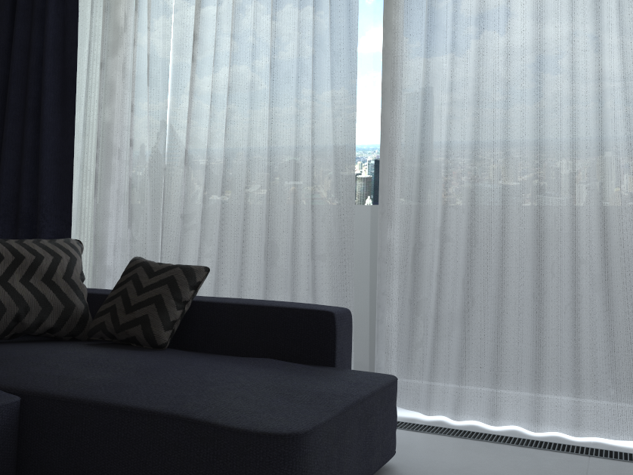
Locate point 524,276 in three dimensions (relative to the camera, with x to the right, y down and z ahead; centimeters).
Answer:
(88, 16, 281)

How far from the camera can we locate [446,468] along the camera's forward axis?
231 centimetres

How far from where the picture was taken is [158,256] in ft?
11.9

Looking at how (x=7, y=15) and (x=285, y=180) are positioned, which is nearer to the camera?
(x=285, y=180)

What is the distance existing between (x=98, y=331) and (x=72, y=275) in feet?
1.09

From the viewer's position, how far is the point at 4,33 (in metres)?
4.03

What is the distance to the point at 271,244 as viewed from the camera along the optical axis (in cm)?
330

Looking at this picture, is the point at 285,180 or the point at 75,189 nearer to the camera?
the point at 285,180

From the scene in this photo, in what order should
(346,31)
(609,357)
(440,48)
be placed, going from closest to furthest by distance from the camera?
(609,357) < (440,48) < (346,31)

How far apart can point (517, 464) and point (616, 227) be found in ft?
3.31

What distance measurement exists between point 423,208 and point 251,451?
1557mm

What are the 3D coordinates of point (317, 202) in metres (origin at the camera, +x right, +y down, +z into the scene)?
(0.01, -0.17, 3.21)

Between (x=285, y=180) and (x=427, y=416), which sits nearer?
(x=427, y=416)

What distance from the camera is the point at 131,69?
3.76 meters

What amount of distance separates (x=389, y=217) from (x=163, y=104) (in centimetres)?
146

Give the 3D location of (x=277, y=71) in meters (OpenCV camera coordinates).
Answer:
(-0.20, -0.84, 3.31)

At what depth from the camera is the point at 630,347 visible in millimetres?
2625

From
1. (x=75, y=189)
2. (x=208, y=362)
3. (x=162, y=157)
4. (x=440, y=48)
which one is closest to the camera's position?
(x=208, y=362)

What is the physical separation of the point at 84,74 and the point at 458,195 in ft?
7.72

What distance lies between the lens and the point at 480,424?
2.89 meters

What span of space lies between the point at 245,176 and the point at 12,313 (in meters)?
1.27

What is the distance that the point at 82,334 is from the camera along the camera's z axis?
284cm

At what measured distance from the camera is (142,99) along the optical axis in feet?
12.1
